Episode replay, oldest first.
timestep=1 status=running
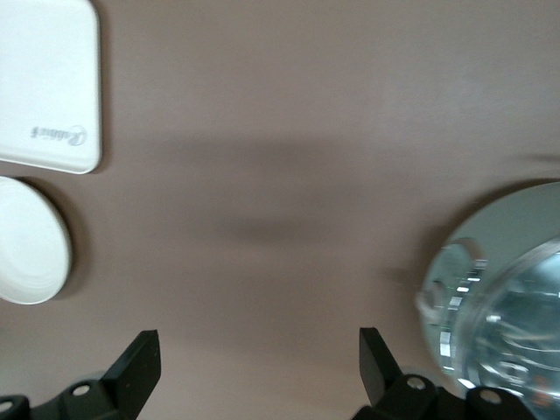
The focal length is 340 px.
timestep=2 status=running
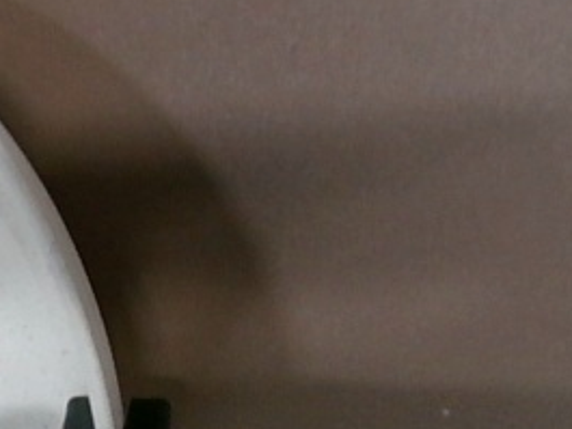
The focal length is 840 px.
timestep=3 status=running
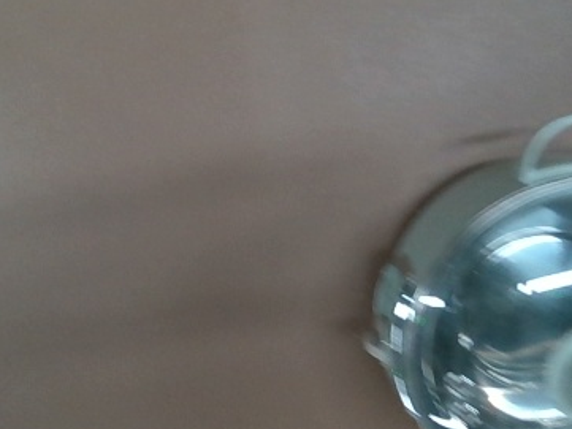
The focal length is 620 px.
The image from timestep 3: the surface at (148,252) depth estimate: 0.54m.
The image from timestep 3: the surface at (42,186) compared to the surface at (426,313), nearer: The surface at (426,313).
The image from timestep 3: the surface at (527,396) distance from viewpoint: 0.48m.
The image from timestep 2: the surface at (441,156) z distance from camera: 0.15m.
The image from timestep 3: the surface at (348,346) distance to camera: 0.54m.
